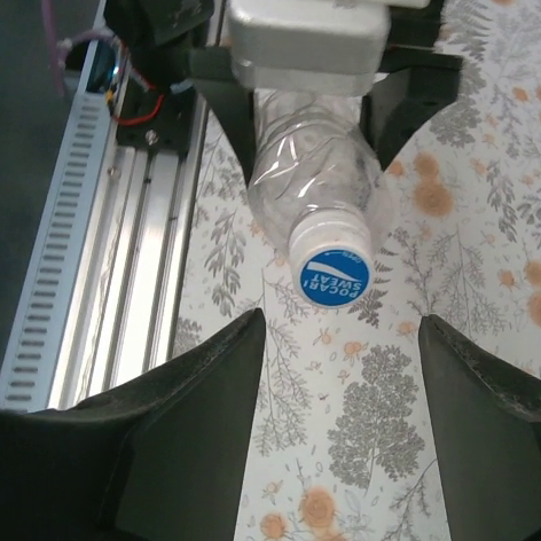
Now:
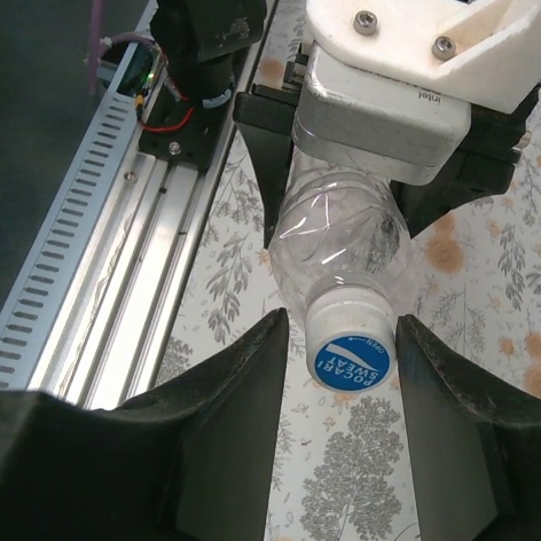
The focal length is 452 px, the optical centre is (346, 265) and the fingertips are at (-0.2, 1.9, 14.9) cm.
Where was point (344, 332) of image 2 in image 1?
[321, 248]
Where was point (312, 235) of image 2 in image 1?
[283, 175]
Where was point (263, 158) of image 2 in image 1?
[225, 114]
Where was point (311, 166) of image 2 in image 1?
[276, 116]
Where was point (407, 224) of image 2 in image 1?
[376, 154]
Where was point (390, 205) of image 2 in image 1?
[354, 137]
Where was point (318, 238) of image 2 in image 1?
[288, 176]
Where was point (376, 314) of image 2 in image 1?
[348, 229]
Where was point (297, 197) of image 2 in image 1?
[266, 145]
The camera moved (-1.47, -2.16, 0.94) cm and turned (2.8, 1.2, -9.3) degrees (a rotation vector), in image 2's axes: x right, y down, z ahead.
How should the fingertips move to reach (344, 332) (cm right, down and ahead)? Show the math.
Match in image 1: (321, 248)
Lens distortion: small
With the camera's turn undone = (321, 248) rotated by (-2.8, -1.2, 9.3) degrees = (313, 265)
Shift in y = 265 - 332 = -67 px
Pixels from centre = 265 - 265 = 0 px
Depth = (focal length * move down - pixels from centre * move ahead) / shift = (452 * (-2.16) - 0 * 0.94) / (-67) = (-976.32 - 0) / (-67) = -976.32 / (-67) = 14.6 cm
Right of the camera = (x - centre x) * depth / focal length = (344 - 346) * 14.6 / 452 = -0.1 cm
Down from the camera = (y - centre y) * depth / focal length = (332 - 265) * 14.6 / 452 = 2.2 cm
From the fingertips = (right, down, depth) - fingertips = (-0.1, 2.2, 14.6) - (-0.2, 1.9, 14.9) = (0.1, 0.3, -0.3) cm
Between the fingers? yes
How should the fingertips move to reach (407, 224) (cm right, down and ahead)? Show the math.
Match in image 1: (376, 154)
Lens distortion: small
With the camera's turn undone = (376, 154) rotated by (-2.8, -1.2, 9.3) degrees = (382, 183)
Shift in y = 183 - 224 = -41 px
Pixels from centre = 183 - 265 = -82 px
Depth = (focal length * move down - pixels from centre * move ahead) / shift = (452 * (-2.16) - (-82) * 0.94) / (-41) = (-976.32 - (-77.08)) / (-41) = -899.24 / (-41) = 21.9 cm
Right of the camera = (x - centre x) * depth / focal length = (407 - 346) * 21.9 / 452 = 3.0 cm
Down from the camera = (y - centre y) * depth / focal length = (224 - 265) * 21.9 / 452 = -2.0 cm
From the fingertips = (right, down, depth) - fingertips = (3.0, -2.0, 21.9) - (-0.2, 1.9, 14.9) = (3.2, -3.9, 7.0) cm
Between the fingers? no
